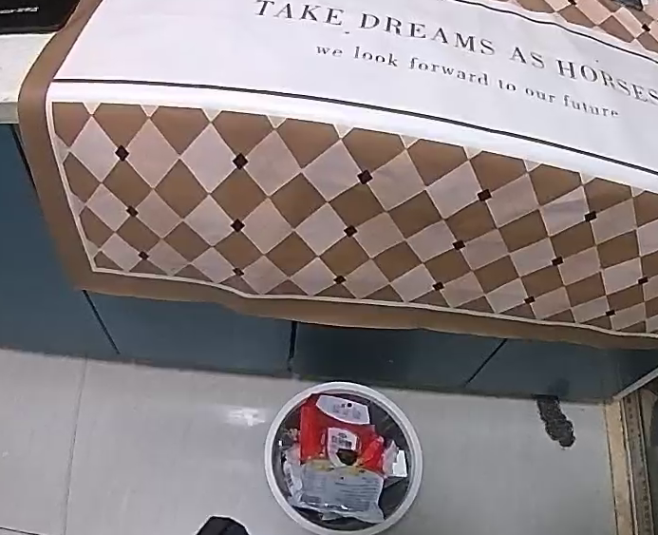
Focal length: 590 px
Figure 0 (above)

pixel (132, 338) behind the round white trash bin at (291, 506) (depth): 18.6 centimetres
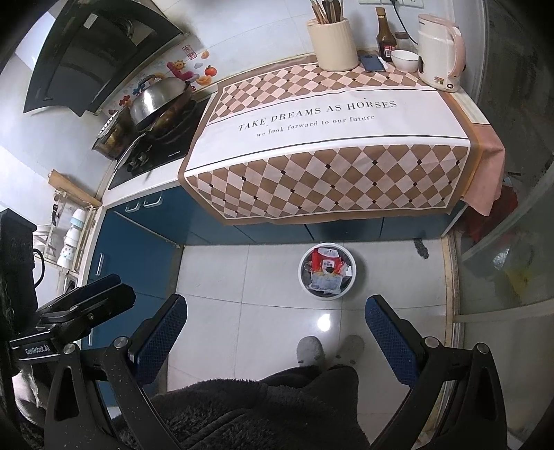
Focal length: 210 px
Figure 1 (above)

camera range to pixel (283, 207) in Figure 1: 69.7 centimetres
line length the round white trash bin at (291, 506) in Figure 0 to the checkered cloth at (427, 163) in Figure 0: 55.9 centimetres
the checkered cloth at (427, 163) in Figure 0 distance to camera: 53.0 centimetres
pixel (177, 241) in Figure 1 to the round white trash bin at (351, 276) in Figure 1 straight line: 120.3 centimetres
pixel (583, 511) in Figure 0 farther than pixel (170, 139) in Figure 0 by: 56.0 centimetres
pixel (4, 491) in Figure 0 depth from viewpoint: 101.0 centimetres
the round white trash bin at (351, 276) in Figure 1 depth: 84.5 centimetres
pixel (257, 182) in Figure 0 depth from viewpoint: 56.3 centimetres
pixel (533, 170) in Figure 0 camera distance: 52.3 centimetres
